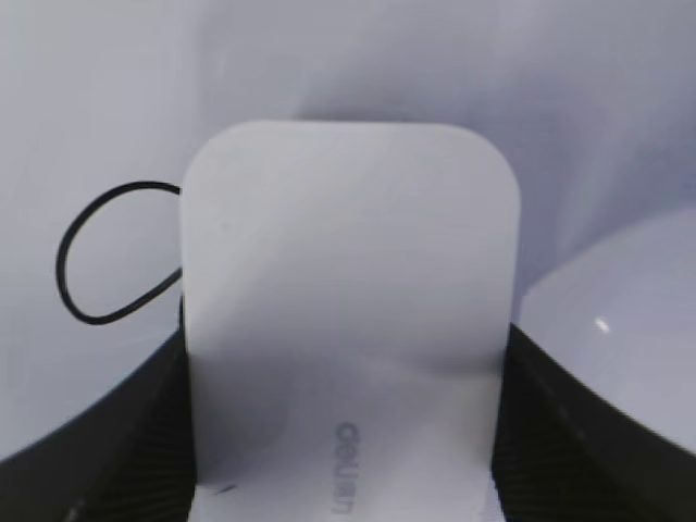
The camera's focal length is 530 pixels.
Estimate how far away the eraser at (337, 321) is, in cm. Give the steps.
Actual size ≈ 6.0 cm
Edge pixels: (184, 321), (509, 321)
Size in the image = 509 − 184 = 325 px
Depth = focal length × actual size ÷ size in the image = 530 × 6.0 ÷ 325 = 9.8 cm
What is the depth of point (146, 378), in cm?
9.1
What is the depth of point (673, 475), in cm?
6.5
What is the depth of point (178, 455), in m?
0.092
